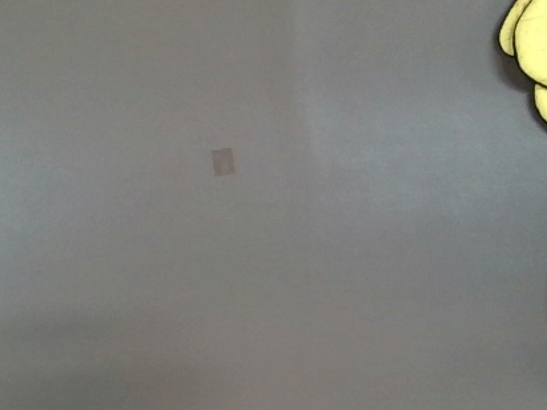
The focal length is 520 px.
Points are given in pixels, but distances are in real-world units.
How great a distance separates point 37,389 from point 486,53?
64.0 centimetres

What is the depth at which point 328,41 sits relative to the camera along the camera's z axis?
1.970 ft

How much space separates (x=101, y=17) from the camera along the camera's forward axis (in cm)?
59.2

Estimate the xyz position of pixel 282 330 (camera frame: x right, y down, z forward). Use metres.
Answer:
(0.010, 0.145, 0.585)

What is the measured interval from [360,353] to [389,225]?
0.15 m

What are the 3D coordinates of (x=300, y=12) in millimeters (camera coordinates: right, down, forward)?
(28, -213, 601)

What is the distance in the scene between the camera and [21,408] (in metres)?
0.57

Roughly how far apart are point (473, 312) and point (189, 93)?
406mm

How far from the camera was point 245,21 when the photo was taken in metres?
0.60

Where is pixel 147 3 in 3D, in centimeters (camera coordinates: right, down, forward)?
(-14.4, -22.7, 59.4)

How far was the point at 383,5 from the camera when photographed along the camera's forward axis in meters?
0.60

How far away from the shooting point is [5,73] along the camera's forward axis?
23.02 inches

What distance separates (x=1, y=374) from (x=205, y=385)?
24.3 centimetres

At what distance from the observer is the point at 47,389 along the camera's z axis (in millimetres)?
571

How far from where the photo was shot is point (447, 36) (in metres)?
0.61

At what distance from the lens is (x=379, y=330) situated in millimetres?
589

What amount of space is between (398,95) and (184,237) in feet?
0.95

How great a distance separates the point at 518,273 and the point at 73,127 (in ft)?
1.75
